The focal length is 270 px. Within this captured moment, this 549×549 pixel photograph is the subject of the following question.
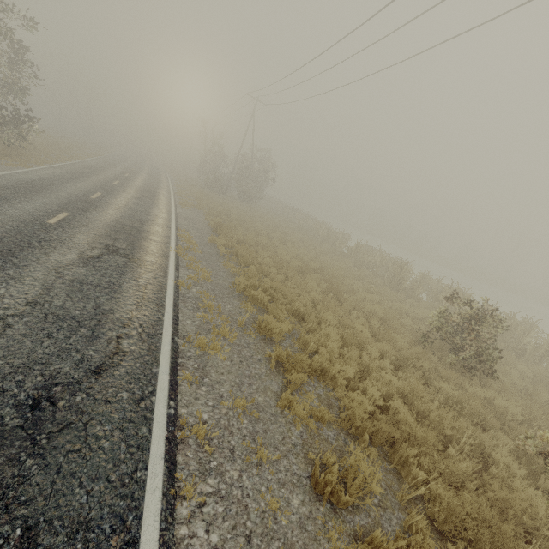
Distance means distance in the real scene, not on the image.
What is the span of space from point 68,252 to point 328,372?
7151mm

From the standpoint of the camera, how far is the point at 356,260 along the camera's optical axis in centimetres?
2011

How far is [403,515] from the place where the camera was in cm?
381

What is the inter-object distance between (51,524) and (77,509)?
0.65 feet

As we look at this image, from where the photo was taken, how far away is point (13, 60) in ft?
50.5

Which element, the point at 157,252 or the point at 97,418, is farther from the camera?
the point at 157,252

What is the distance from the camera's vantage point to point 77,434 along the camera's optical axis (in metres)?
3.19

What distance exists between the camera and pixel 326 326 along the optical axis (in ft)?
27.1

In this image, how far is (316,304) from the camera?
1023cm

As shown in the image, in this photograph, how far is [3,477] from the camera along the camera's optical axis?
2607mm

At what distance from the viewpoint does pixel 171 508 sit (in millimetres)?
2943

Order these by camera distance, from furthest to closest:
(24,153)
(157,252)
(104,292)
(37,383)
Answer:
(24,153), (157,252), (104,292), (37,383)

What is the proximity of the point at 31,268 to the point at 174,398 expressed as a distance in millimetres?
4480

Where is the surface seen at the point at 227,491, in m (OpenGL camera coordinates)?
(-0.57, -2.65, -3.34)

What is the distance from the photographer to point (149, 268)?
800 centimetres

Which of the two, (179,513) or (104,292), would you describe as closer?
(179,513)

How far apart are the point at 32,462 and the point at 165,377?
185 cm

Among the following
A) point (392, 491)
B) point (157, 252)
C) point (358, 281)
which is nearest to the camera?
point (392, 491)

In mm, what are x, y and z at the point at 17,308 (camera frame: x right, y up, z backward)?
(-4362, -575, -4660)

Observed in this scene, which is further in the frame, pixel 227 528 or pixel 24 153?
pixel 24 153

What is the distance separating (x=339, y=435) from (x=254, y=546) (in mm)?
2259
